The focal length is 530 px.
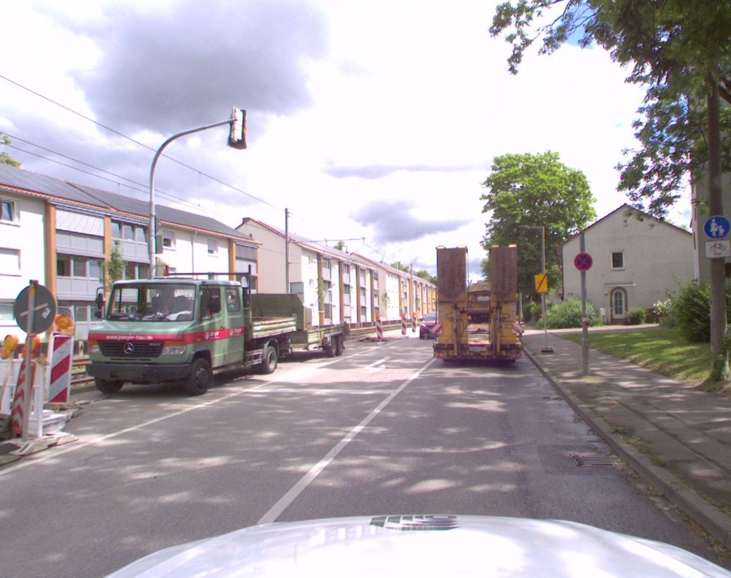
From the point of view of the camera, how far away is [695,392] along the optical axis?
832cm

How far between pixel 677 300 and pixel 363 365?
31.1 ft

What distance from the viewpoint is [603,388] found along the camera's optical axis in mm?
9421

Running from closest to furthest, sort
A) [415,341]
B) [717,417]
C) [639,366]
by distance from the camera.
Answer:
[717,417], [639,366], [415,341]

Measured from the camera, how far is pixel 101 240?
33.9 metres

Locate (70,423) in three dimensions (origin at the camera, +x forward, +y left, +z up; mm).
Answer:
(8084, 4294, -1967)

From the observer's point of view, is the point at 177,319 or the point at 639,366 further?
the point at 639,366

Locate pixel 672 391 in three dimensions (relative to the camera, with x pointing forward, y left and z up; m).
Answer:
(8.55, -5.24, -1.72)

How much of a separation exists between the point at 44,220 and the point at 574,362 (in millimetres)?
29178

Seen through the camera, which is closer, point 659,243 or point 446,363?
point 446,363

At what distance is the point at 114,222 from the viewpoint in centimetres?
3515

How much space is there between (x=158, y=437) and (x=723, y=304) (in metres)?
13.9

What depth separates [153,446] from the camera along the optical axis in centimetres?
657

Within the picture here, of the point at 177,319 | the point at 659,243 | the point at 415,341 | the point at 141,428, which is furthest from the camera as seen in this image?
the point at 659,243

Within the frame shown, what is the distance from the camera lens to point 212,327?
37.3 feet

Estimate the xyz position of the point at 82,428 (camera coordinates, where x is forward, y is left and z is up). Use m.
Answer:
(7.68, 3.92, -1.95)

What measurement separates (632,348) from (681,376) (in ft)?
18.2

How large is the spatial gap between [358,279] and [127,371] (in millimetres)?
63625

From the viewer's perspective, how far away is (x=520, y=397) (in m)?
9.57

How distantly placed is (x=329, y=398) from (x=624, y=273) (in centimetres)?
3407

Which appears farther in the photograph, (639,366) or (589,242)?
(589,242)

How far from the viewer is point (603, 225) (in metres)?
38.2

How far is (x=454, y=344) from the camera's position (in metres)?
14.7
